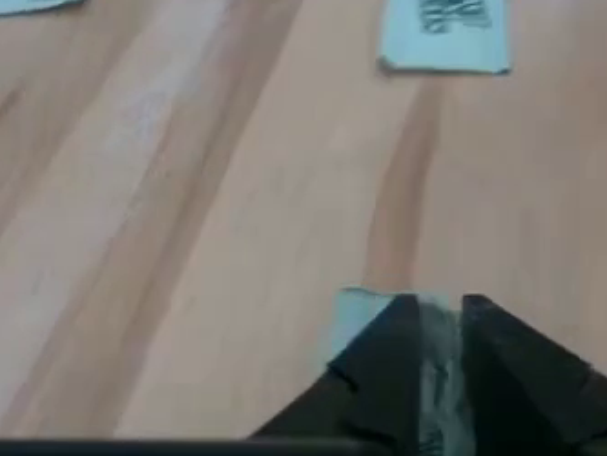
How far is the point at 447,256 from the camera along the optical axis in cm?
9.6

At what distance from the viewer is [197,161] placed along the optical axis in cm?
11.8

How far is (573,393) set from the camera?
0.213 feet

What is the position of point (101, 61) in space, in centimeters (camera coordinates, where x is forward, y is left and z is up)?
(14.0, 4.6, 3.8)

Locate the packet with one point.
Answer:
(361, 307)

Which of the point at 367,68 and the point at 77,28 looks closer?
the point at 367,68

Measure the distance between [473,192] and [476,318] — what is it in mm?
23

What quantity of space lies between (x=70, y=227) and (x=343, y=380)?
0.067 m

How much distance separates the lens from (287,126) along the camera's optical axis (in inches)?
4.68

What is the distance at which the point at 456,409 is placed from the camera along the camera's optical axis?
0.276ft

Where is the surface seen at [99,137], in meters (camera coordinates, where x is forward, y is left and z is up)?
(0.126, 0.041, 0.019)

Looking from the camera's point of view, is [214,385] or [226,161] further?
[226,161]

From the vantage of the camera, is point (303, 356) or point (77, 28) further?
point (77, 28)

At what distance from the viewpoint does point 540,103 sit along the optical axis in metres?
0.109

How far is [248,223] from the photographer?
0.354 ft

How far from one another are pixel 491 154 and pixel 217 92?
59 mm

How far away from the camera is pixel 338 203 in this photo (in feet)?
0.349
